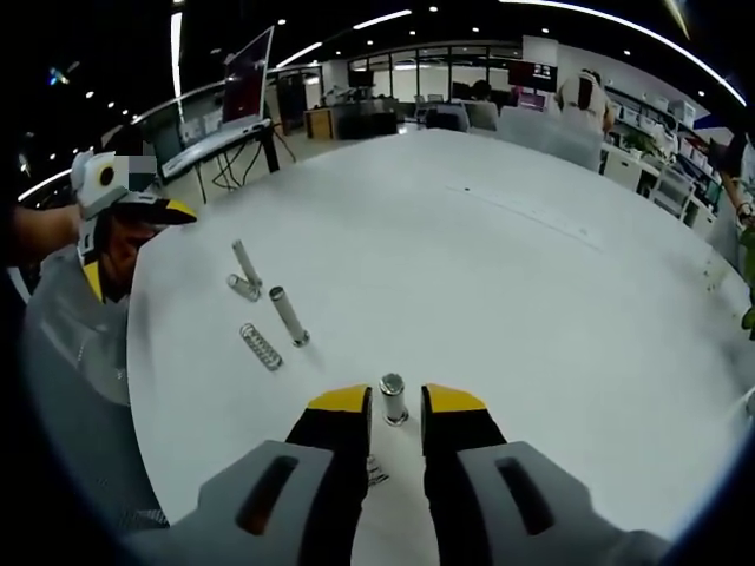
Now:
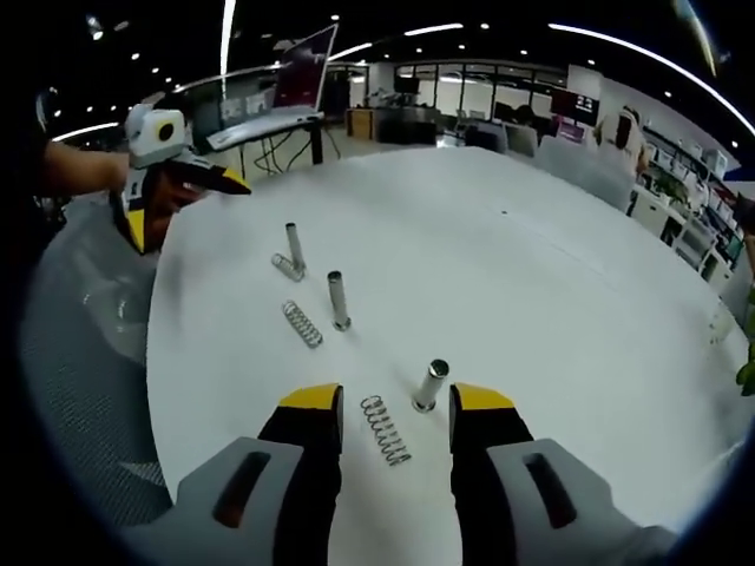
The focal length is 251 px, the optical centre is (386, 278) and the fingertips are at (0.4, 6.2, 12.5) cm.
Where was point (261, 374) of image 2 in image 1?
[229, 404]
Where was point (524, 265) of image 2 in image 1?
[494, 243]
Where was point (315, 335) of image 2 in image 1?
[274, 357]
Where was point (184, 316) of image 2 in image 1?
[155, 355]
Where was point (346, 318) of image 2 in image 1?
[303, 333]
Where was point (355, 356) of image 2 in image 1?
[318, 374]
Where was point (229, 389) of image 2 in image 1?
[204, 423]
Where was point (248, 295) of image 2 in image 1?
[209, 323]
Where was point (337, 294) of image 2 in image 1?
[286, 310]
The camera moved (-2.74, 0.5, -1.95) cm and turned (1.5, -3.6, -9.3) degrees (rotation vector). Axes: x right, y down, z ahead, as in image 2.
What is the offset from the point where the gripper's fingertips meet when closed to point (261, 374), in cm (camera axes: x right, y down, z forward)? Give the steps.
Match in image 1: (229, 404)
Lens distortion: too large to triangulate
Depth by eye ~ 17.9 cm
Right of the camera ~ -10.4 cm
Down from the camera ~ 7.9 cm
Offset = (right, down, depth) - fingertips = (-10.4, 7.9, 17.9) - (0.4, 6.2, 12.5) = (-10.8, 1.7, 5.4) cm
Between the fingers? no
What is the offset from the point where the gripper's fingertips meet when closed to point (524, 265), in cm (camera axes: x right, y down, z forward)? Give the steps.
Match in image 1: (494, 243)
Lens distortion: too large to triangulate
Depth by eye ~ 30.6 cm
Right of the camera ~ 18.8 cm
Down from the camera ~ -1.8 cm
Offset = (right, down, depth) - fingertips = (18.8, -1.8, 30.6) - (0.4, 6.2, 12.5) = (18.4, -8.0, 18.1) cm
Between the fingers? no
